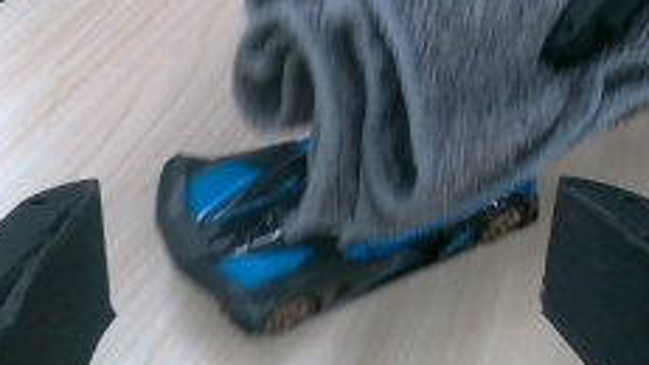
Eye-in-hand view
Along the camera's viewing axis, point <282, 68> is 16.3 cm out.
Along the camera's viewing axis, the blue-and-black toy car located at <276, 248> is 20.7 cm out.
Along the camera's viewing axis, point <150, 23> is 32.9 cm out.
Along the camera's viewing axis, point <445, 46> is 15.5 cm out.
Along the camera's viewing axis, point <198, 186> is 21.8 cm out.
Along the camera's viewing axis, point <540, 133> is 18.0 cm out.
